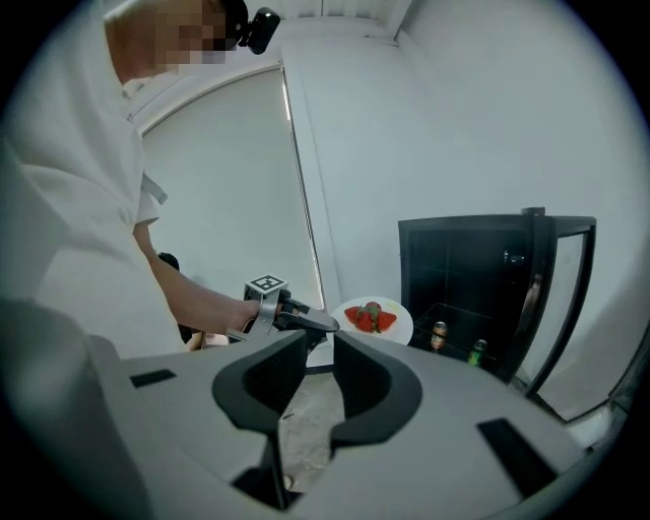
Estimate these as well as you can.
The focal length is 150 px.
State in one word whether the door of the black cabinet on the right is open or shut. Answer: open
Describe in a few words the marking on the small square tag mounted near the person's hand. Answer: black and white geometric pattern
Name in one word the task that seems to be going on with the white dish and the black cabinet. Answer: storing
Work out how far the plate at (378, 321) is from the camera's viewpoint. (Unit: millimetres) Answer: 221
